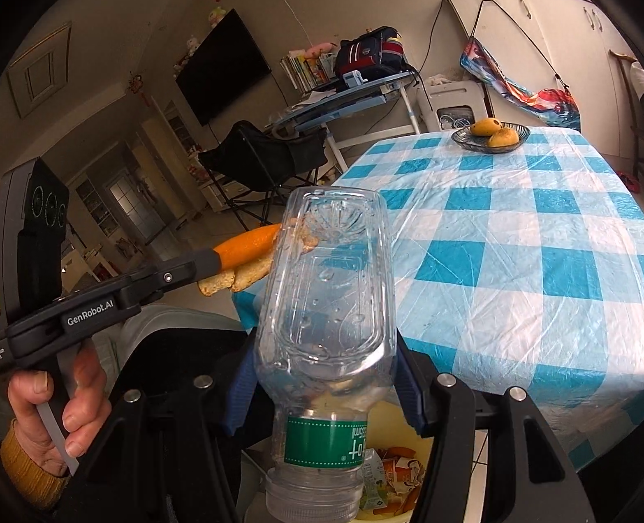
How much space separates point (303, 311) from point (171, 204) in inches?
192.33

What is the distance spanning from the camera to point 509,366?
0.11 metres

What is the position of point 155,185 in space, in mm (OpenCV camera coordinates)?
(-2994, -1387, 3686)

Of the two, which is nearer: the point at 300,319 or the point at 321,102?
the point at 300,319

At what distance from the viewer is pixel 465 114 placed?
0.98 meters

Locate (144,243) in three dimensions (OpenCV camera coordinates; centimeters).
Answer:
(-324.8, -35.4, 380.1)

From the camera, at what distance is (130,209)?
358.1cm

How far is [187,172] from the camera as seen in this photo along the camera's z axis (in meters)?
3.44

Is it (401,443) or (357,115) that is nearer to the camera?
(401,443)

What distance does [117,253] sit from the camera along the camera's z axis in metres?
3.29

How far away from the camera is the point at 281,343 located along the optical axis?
0.09 meters

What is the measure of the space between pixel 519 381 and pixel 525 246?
0.12 m

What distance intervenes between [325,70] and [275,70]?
52.1cm

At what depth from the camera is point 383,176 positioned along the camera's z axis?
40.2 centimetres

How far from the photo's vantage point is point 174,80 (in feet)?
6.55

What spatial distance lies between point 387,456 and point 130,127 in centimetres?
475.5

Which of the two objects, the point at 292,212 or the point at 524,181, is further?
the point at 524,181
